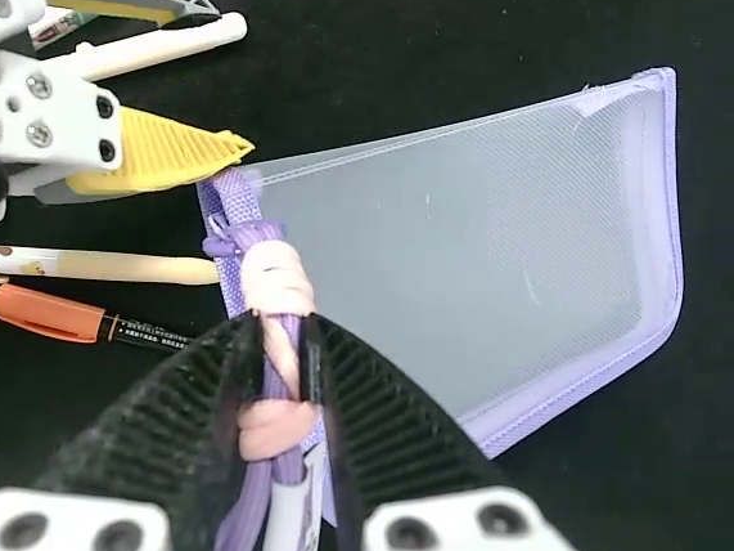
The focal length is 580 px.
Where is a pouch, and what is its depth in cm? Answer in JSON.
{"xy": [464, 237], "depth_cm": 25.2}
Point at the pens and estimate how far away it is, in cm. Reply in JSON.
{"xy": [46, 309], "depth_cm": 22.1}
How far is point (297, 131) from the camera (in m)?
0.25
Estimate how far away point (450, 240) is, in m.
0.25
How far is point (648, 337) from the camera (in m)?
0.28
